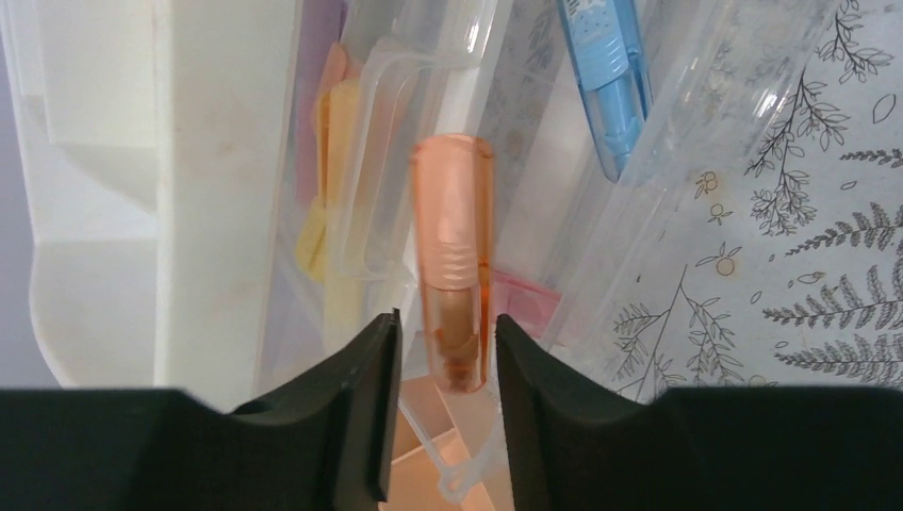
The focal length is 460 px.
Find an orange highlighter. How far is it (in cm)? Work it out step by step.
Position in the image: (453, 157)
Edge pixels: (449, 391), (452, 134)
Size in pixels = √((452 - 449)² + (391 - 134)²) = 257 px
Physical size ≈ 8.1 cm
Distance from the camera = focal length × physical size / size in pixels = 460 × 8.1 / 257 = 14.5 cm
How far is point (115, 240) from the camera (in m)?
0.25
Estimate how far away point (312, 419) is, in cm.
6.1
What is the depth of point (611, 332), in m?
0.27
